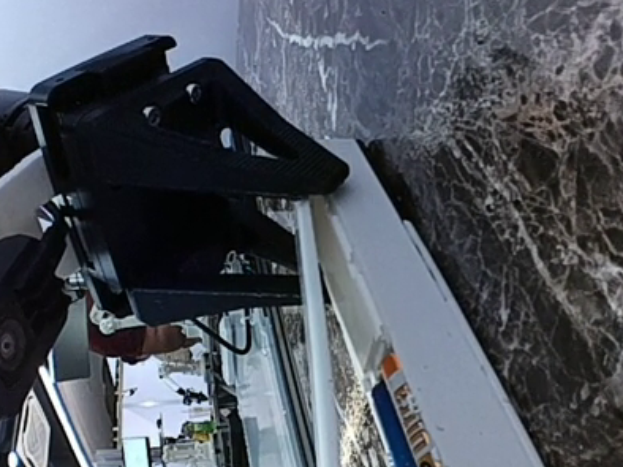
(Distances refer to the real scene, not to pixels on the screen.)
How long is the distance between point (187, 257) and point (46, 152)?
64 mm

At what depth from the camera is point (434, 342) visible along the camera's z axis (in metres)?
0.116

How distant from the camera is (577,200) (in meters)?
0.086

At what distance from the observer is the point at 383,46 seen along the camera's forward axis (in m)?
0.173

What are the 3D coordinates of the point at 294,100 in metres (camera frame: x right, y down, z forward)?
(-0.010, -0.080, 0.320)

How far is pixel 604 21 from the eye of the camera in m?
0.075

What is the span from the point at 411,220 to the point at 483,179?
43 millimetres

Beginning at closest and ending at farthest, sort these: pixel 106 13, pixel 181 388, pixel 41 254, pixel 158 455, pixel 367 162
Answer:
pixel 41 254
pixel 367 162
pixel 106 13
pixel 158 455
pixel 181 388

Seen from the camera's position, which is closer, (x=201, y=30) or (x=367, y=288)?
(x=367, y=288)

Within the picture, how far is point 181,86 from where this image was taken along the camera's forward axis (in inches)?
6.82

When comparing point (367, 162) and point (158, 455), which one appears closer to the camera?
point (367, 162)

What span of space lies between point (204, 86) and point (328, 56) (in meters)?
0.082

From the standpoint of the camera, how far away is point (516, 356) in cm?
10.7

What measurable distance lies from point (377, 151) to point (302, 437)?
24.5 cm

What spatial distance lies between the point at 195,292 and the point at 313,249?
0.059 meters

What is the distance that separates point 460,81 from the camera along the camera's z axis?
124 millimetres

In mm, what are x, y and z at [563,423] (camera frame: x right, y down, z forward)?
(47, 36, 90)

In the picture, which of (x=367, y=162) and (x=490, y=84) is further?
(x=367, y=162)

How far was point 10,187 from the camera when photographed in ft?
0.527

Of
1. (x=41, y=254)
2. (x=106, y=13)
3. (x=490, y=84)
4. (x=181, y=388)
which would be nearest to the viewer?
(x=490, y=84)

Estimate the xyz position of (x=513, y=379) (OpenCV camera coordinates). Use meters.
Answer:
(0.043, 0.031, 0.108)

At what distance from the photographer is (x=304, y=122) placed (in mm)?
299

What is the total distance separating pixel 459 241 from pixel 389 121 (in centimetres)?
5.7
